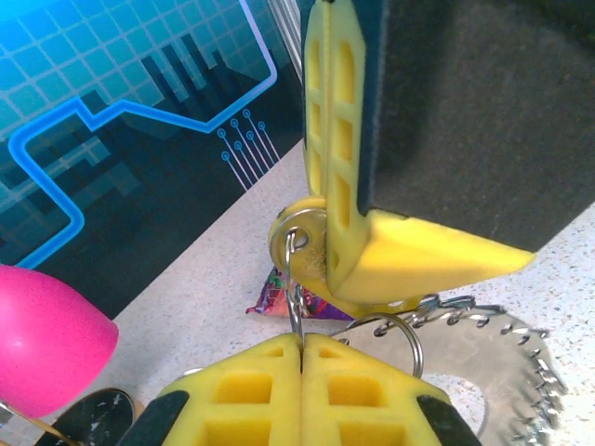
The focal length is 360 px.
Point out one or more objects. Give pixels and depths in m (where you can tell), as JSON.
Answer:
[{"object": "yellow-tagged key", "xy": [299, 238], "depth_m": 0.082}, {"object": "purple packet", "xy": [281, 301]}]

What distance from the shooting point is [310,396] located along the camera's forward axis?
0.063 metres

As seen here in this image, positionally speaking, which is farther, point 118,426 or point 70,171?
point 70,171

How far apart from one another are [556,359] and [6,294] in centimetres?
39.7

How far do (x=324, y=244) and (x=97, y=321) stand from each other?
26.3 cm

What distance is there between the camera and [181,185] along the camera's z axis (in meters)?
0.641

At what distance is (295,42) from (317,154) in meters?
0.756

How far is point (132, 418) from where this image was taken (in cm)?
37.8

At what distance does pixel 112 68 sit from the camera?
0.538m

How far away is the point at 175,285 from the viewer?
1.901 feet

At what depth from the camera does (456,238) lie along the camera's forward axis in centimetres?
5.9

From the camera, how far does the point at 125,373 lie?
467 mm

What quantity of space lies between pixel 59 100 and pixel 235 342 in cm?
40.9

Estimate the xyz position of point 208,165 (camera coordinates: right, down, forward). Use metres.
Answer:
(-0.165, -0.105, 0.674)

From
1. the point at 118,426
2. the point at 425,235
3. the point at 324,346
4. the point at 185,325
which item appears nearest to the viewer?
the point at 425,235

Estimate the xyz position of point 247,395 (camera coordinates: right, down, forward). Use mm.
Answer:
(-10, 35, 73)

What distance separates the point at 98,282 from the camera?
0.559 m

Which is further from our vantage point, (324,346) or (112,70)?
(112,70)
